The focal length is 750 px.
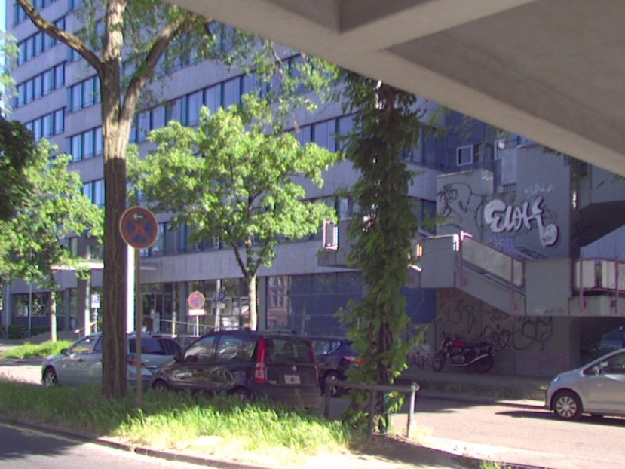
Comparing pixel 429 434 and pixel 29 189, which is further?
pixel 29 189

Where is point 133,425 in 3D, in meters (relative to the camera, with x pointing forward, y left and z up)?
(9.86, 2.40, -2.48)

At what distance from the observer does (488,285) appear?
61.1ft

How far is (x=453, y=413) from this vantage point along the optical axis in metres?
15.6

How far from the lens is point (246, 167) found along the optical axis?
26467 mm

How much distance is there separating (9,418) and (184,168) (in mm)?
13864

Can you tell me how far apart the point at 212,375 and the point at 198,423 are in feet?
8.69

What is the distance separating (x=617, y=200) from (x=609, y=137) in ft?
24.8

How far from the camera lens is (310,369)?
12.3 m

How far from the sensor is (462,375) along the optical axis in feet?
72.1

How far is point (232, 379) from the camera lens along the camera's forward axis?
39.2ft

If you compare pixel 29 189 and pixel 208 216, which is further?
pixel 208 216

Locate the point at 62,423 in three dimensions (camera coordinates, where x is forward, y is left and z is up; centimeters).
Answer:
(1074, 367, -269)

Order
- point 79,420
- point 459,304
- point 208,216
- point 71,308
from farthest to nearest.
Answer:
point 71,308
point 208,216
point 459,304
point 79,420

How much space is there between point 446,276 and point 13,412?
37.3ft

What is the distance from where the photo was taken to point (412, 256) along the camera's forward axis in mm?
10618

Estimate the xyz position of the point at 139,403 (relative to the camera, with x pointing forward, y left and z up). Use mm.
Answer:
(10337, 2416, -2309)

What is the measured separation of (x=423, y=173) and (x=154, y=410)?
16.5 ft

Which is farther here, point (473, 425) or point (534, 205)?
point (534, 205)

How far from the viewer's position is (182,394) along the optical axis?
1136cm

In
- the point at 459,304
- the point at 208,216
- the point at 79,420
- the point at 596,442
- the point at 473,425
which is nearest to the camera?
the point at 79,420

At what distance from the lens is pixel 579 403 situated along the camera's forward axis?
1424 cm

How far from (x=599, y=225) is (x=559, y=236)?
8.91 feet
